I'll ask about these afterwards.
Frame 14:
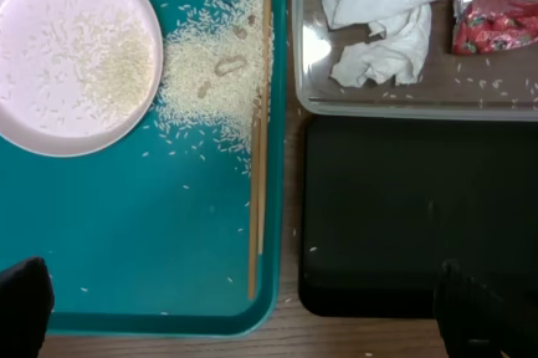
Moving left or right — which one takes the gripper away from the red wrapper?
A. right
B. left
B
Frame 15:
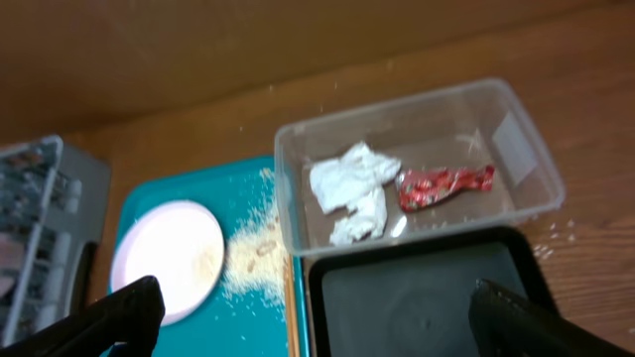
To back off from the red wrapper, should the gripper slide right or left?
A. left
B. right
A
